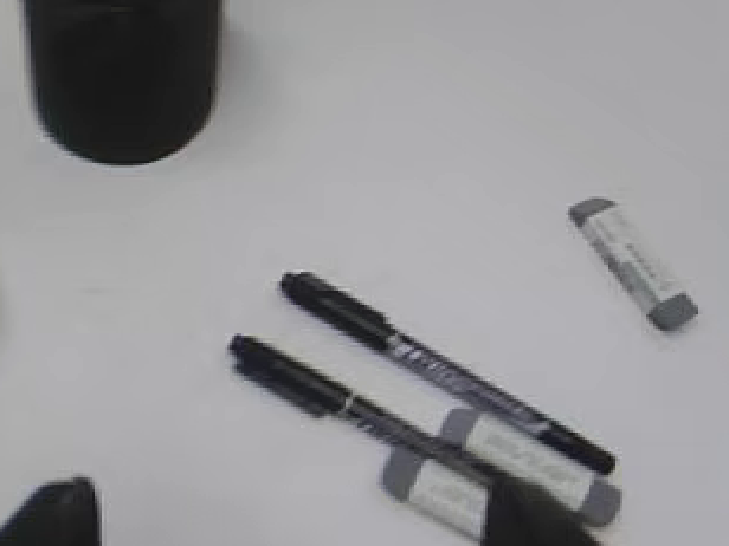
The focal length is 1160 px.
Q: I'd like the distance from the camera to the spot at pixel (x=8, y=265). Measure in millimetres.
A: About 422 mm.
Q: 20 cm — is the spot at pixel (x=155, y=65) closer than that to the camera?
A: Nope.
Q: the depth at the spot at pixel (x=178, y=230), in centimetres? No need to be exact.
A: About 44 cm.
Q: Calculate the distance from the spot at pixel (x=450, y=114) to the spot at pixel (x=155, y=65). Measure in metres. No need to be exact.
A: About 0.13 m.
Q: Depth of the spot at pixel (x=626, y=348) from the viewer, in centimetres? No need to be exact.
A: About 44 cm.
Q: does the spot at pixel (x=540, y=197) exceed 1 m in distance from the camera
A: Nope.
